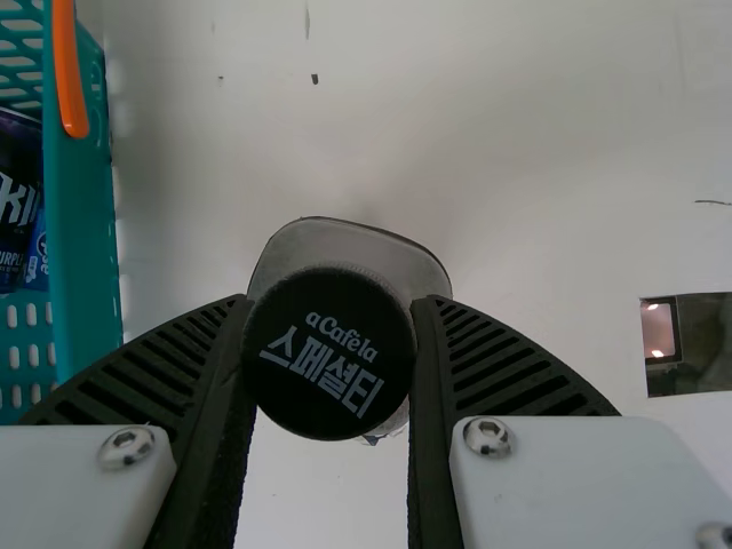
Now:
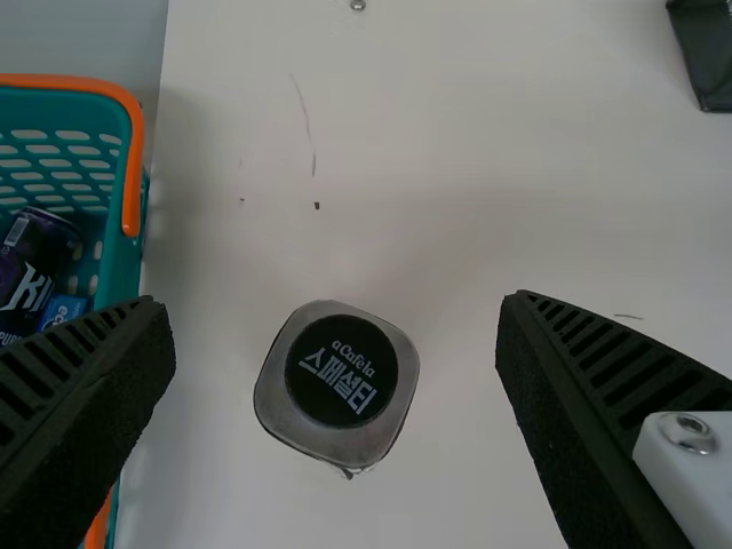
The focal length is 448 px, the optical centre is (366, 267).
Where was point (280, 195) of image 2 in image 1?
[267, 68]
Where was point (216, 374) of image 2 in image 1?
[213, 292]
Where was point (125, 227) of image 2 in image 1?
[68, 127]
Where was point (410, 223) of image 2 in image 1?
[432, 96]
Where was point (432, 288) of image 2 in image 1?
[461, 179]
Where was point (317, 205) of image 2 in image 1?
[315, 78]
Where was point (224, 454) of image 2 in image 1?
hidden
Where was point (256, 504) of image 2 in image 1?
[271, 426]
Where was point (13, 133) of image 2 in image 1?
out of view
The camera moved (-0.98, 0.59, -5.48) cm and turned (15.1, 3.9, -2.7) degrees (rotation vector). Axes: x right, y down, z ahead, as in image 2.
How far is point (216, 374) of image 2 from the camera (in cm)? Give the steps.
Same point in image 1: (213, 292)
Lens distortion: small
With the camera's turn undone = (213, 292) rotated by (-15.1, -3.9, 2.7) degrees = (165, 409)
Disparity in x = 165 - 216 = -51 px
Pixels from centre = 165 - 366 = -201 px
Depth = (focal length * move right - pixels from centre * move ahead) / disparity = (448 * (-0.98) - (-201) * (-5.48)) / (-51) = (-439.04 - 1101.48) / (-51) = -1540.52 / (-51) = 30.2 cm
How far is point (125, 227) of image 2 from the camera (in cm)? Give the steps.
Same point in image 1: (68, 127)
Lens distortion: small
With the camera's turn undone = (68, 127) rotated by (-15.1, -3.9, 2.7) degrees = (43, 231)
Disparity in x = 43 - 125 = -82 px
Pixels from centre = 43 - 366 = -323 px
Depth = (focal length * move right - pixels from centre * move ahead) / disparity = (448 * (-0.98) - (-323) * (-5.48)) / (-82) = (-439.04 - 1770.04) / (-82) = -2209.08 / (-82) = 26.9 cm
